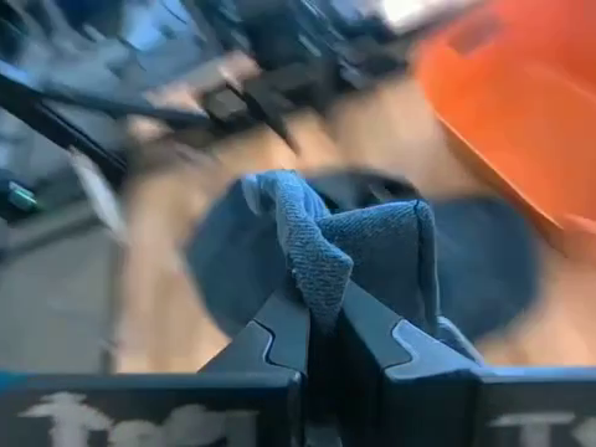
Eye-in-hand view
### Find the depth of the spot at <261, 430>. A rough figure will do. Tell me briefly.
I'd estimate 4 cm.

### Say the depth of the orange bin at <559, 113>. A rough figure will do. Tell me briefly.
Its depth is about 46 cm.

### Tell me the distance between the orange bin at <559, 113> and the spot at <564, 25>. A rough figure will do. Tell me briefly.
Around 9 cm, point to point.

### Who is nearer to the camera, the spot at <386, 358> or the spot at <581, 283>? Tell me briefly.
The spot at <386, 358> is closer.

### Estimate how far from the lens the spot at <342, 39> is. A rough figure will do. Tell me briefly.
Around 57 cm.

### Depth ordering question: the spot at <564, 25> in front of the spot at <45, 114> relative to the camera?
Yes

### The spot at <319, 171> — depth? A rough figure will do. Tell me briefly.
Approximately 55 cm.

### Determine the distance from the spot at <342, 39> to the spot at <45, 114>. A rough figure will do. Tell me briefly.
That's roughly 43 cm.

